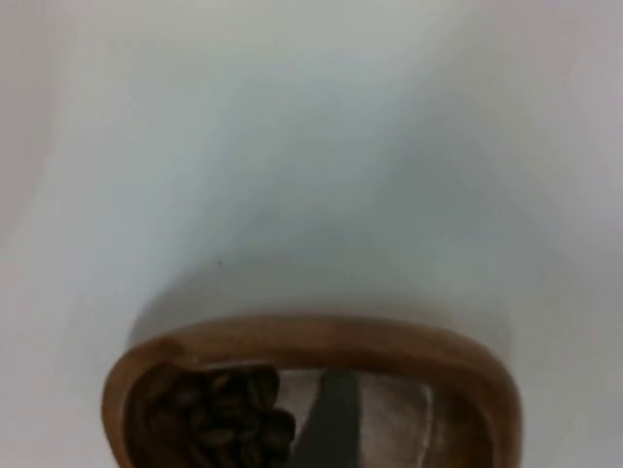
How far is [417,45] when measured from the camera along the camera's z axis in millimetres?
142

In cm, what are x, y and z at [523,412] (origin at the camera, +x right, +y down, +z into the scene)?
(5.4, 4.1, 15.1)

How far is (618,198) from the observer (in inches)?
5.70

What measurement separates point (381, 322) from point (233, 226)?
0.144 feet

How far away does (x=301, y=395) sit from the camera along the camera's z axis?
0.150 meters

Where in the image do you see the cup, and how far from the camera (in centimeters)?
(321, 332), 13.9 centimeters

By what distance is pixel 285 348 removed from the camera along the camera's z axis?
0.455ft

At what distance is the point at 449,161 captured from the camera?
145 millimetres

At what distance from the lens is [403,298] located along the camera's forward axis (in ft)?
0.489

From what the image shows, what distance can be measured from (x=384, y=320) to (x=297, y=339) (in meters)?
0.024

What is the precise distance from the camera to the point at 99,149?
148mm

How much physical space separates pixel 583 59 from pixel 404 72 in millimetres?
42

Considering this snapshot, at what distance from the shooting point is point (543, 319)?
148mm

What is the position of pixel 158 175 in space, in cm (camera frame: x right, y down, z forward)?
(-3.8, -1.9, 14.8)

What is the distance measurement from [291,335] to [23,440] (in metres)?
0.078
